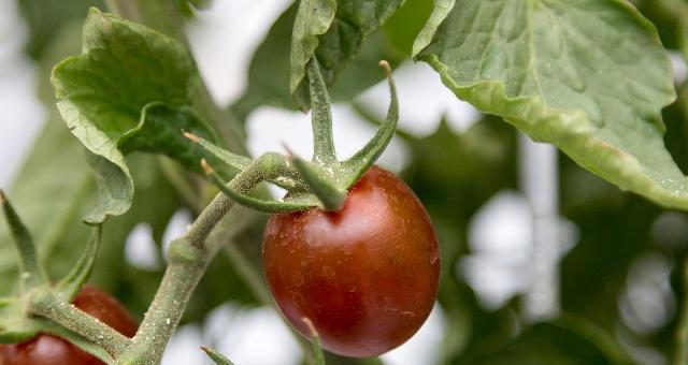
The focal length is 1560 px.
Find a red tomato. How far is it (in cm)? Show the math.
Location: (357, 267)
Edge pixels: (284, 315), (428, 218)
Size in the image = √((428 − 284)² + (315 − 218)²) = 174 px
True size ≈ 2.9 cm
Distance from the camera = focal length × true size ÷ size in the image = 1560 × 2.9 ÷ 174 = 26.0 cm
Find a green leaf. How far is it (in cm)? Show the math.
Location: (118, 95)
Edge pixels: (92, 221), (133, 24)
Size in the image = √((133 − 92)² + (221 − 24)²) = 201 px
True size ≈ 3.7 cm
Distance from the camera = focal length × true size ÷ size in the image = 1560 × 3.7 ÷ 201 = 28.7 cm
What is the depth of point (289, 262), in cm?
26.0
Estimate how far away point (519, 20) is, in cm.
28.5
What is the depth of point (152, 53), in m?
0.29
